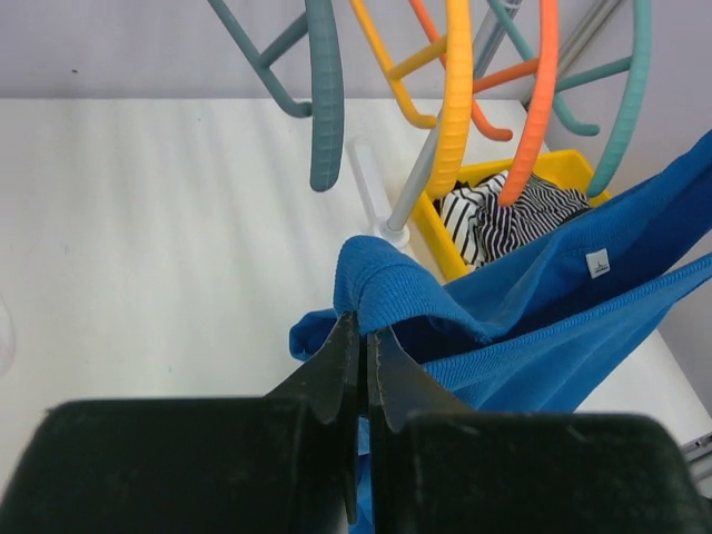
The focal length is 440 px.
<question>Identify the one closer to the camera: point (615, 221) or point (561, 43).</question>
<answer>point (615, 221)</answer>
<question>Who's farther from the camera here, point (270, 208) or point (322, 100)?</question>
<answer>point (270, 208)</answer>
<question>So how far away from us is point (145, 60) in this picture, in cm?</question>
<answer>61.6</answer>
